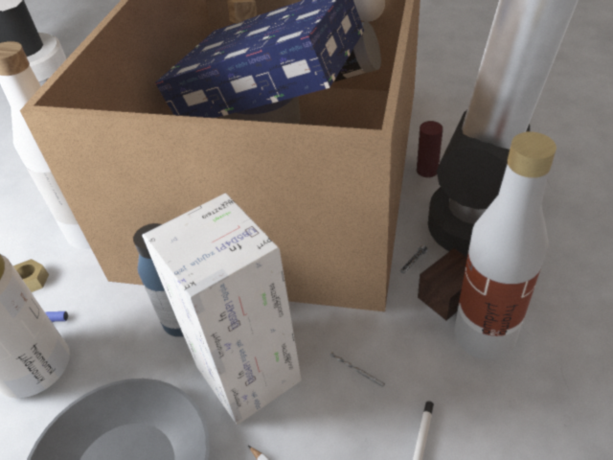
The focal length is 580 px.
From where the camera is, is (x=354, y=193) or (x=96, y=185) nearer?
(x=354, y=193)

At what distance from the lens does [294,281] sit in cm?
57.7

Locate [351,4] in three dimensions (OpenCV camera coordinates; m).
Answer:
(0.052, -0.261, 0.671)

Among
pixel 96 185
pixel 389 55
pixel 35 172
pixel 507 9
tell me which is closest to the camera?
pixel 507 9

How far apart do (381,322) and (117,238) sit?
273mm

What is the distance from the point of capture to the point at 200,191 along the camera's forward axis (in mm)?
510

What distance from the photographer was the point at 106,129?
1.574 ft

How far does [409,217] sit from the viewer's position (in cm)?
67.4

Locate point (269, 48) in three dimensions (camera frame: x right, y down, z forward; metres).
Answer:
(-0.036, -0.180, 0.580)

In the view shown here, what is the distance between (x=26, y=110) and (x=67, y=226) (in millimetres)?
197

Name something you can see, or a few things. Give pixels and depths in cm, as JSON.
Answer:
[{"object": "block", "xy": [443, 284], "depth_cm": 55.5}, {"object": "nut", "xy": [34, 273], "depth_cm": 63.6}, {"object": "cylinder", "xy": [429, 149], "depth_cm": 68.6}]

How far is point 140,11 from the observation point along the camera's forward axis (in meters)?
0.640

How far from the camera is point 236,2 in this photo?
0.728 m

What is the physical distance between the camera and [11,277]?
483 mm

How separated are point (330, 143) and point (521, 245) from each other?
0.164 metres

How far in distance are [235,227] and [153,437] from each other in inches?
8.50

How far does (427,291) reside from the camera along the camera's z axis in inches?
22.48
